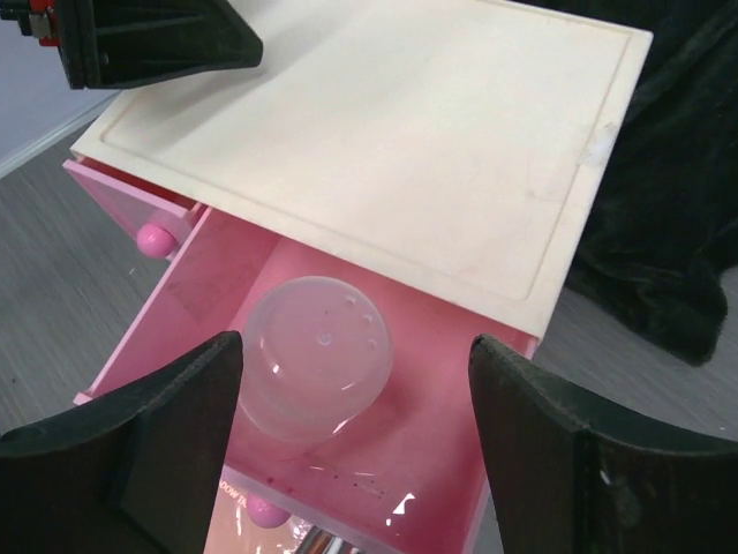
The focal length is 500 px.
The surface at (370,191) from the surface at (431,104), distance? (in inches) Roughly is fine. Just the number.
2

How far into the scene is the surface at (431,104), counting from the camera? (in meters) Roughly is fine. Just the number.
0.23

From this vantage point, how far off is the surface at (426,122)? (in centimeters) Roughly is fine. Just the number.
23

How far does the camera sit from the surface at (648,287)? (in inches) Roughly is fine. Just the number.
16

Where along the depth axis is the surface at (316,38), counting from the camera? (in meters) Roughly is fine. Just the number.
0.26

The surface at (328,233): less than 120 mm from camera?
no

